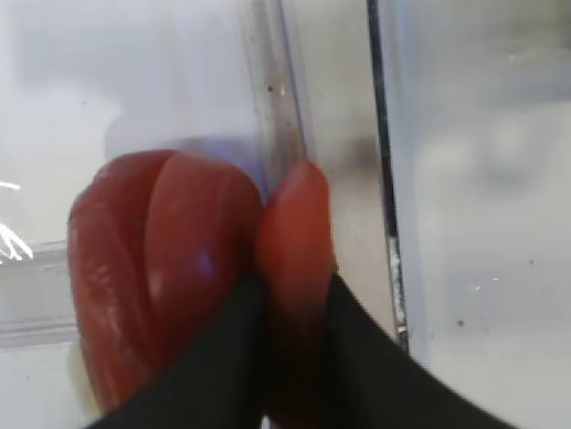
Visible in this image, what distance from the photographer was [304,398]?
111mm

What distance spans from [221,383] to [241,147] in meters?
0.097

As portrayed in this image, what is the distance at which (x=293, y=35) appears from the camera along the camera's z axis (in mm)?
149

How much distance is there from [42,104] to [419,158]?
0.114m

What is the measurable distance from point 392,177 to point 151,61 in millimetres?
79

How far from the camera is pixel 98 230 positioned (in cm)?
11.6

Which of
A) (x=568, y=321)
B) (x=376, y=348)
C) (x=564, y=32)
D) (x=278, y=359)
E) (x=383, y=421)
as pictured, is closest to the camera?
(x=383, y=421)

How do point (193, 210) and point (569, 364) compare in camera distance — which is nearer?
point (193, 210)

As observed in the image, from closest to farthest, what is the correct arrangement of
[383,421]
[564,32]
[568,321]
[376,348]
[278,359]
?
[383,421] → [376,348] → [278,359] → [564,32] → [568,321]

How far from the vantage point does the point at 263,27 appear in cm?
14.9

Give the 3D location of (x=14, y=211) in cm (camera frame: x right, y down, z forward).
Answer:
(-8.8, -0.1, 17.8)

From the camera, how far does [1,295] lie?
0.190 metres

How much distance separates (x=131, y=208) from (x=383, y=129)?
7.6cm

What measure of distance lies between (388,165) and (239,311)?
0.261ft

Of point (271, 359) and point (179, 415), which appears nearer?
point (179, 415)

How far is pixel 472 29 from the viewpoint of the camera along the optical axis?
0.144m

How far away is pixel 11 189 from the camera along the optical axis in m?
0.175

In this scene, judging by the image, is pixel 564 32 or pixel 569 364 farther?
pixel 569 364

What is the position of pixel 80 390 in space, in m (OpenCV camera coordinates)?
(-0.075, 0.064, 0.204)

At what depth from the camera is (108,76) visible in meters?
0.159

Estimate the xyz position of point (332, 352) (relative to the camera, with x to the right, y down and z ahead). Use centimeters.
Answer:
(0.8, 2.2, 9.0)

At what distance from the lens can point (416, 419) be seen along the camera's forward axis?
0.066m

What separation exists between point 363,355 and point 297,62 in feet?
0.309
